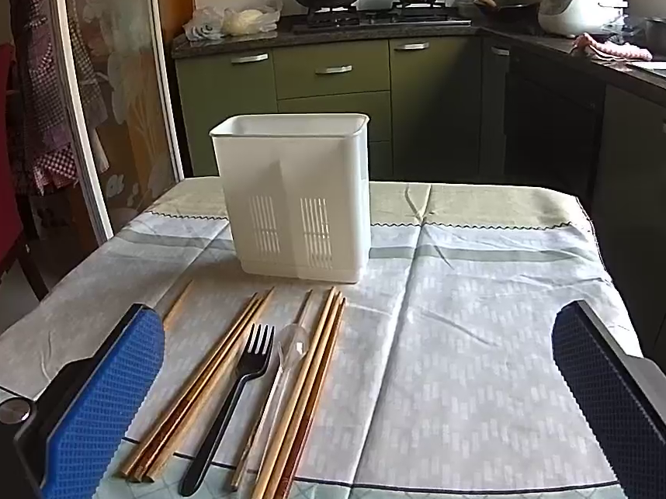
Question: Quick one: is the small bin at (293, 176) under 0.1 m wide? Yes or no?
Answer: No

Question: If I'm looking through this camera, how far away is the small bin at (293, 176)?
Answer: Its depth is about 0.432 m.

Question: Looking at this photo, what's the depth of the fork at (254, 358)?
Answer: It's roughly 0.376 m from the lens.

